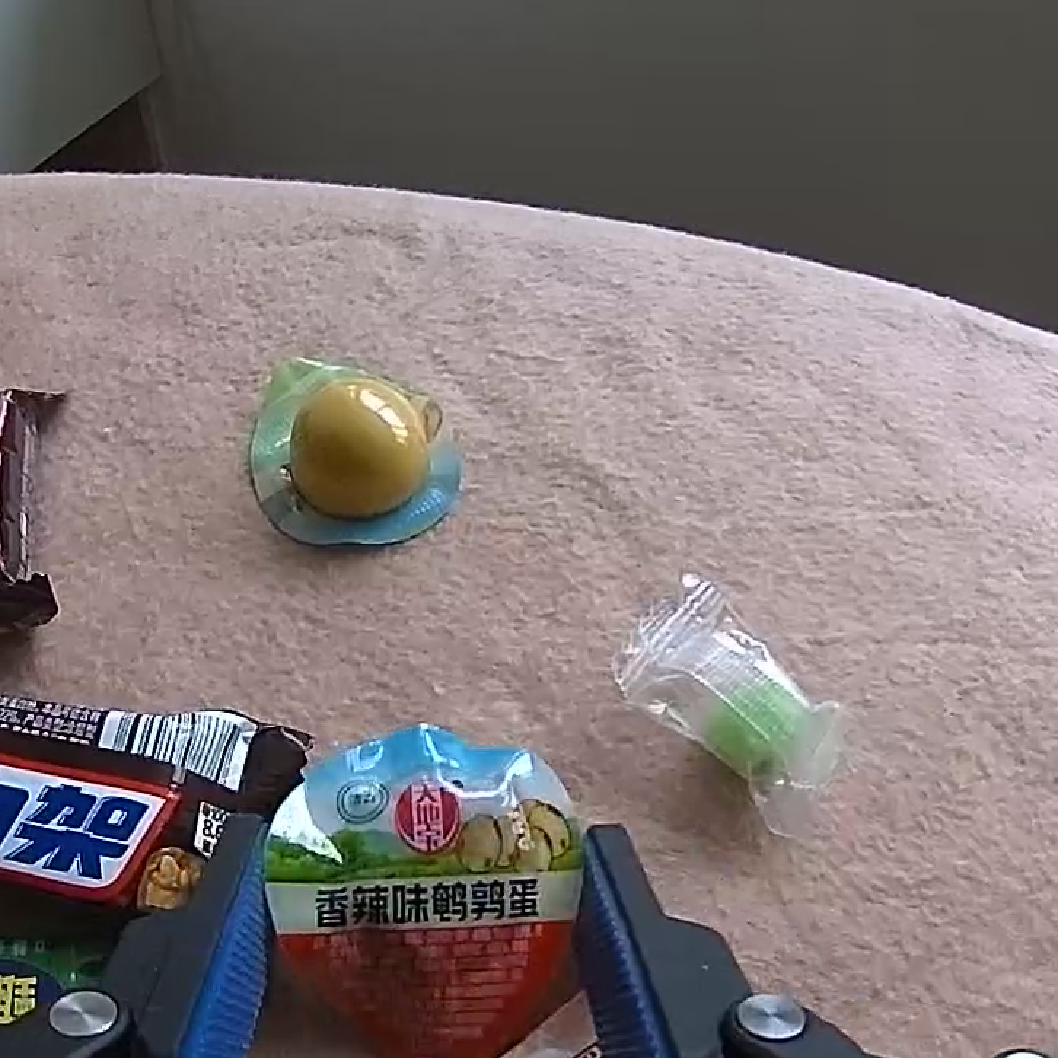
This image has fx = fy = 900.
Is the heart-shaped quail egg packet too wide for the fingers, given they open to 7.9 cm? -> no
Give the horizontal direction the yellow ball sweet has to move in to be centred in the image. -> right
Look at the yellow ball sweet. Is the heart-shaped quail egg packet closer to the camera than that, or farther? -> closer
